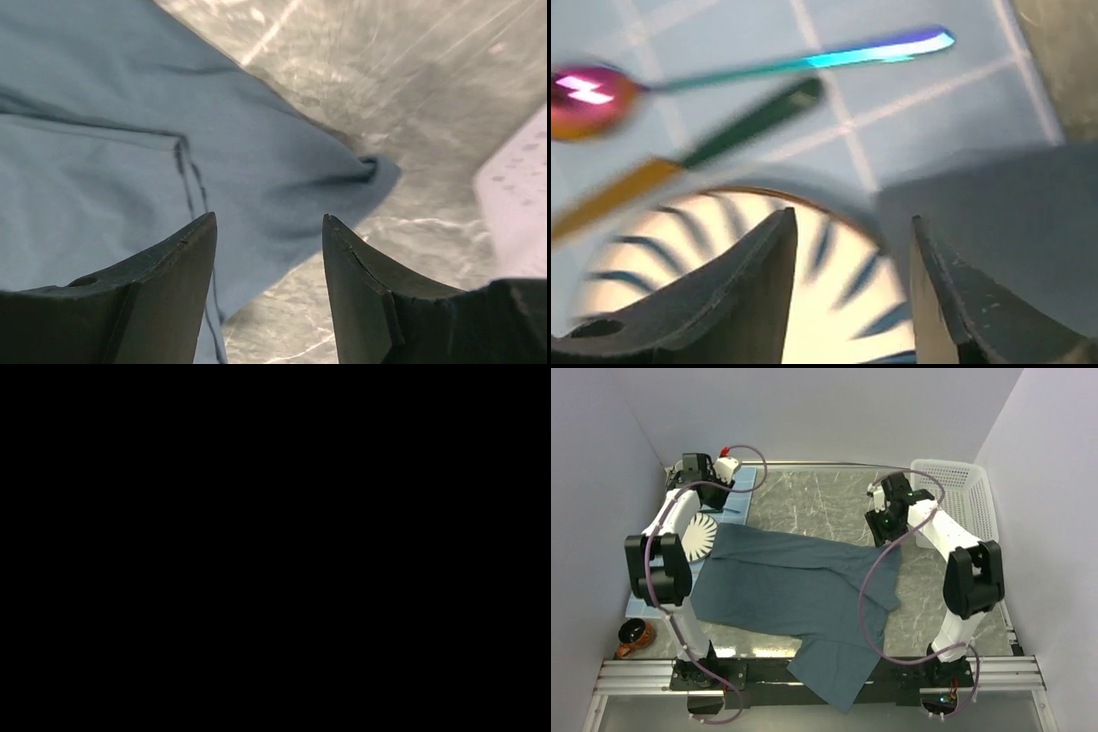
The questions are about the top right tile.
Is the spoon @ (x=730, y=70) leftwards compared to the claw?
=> yes
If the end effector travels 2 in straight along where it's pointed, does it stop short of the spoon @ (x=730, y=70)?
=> yes
